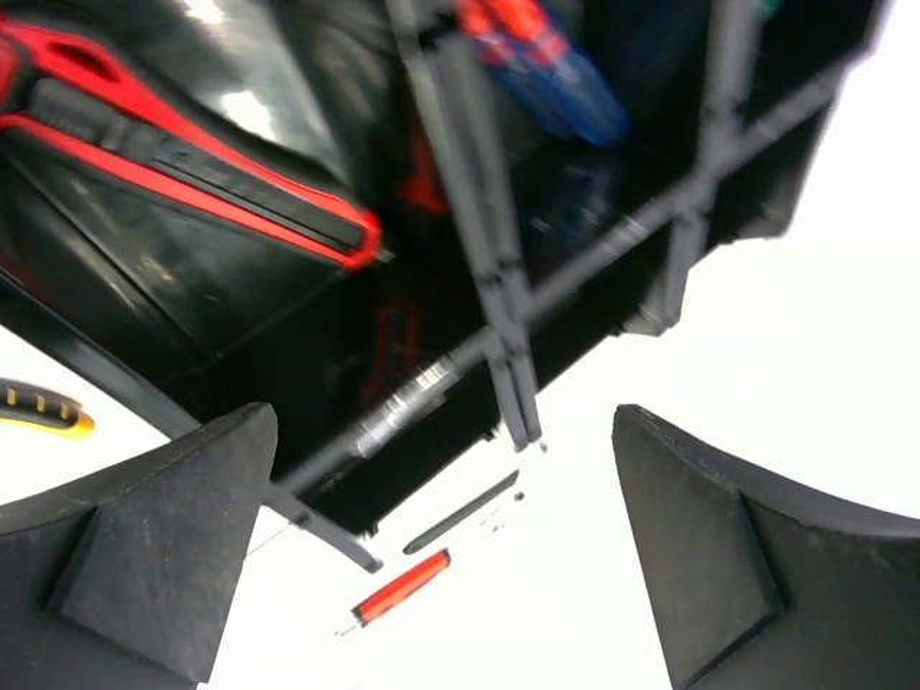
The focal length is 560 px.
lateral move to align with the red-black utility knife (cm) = 9.9 left
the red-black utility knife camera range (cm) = 14.9
